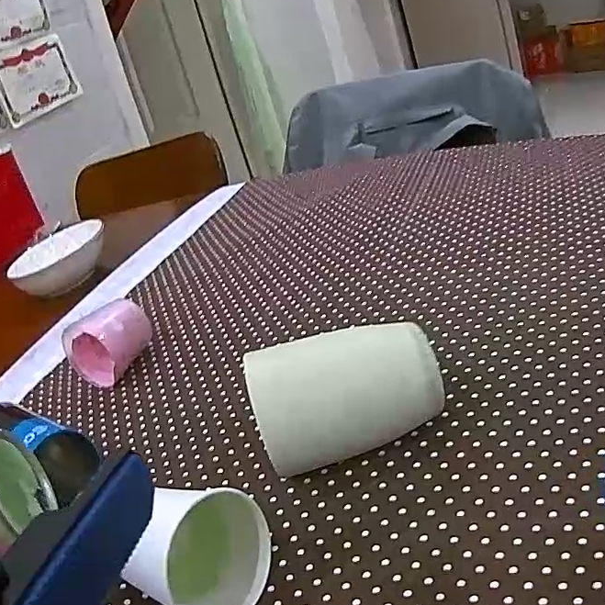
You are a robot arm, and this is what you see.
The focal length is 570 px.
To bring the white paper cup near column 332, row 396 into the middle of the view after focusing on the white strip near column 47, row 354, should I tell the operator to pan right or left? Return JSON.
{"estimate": "right"}
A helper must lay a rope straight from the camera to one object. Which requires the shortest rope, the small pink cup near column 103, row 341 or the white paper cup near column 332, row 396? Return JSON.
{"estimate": "the white paper cup"}
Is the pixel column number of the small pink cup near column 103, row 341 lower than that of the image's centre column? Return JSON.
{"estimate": "yes"}
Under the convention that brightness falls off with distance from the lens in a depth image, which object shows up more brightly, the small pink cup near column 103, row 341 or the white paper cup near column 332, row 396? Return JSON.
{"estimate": "the white paper cup"}
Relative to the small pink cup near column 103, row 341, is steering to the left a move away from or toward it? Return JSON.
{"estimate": "toward"}
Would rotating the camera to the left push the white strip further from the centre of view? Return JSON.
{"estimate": "no"}
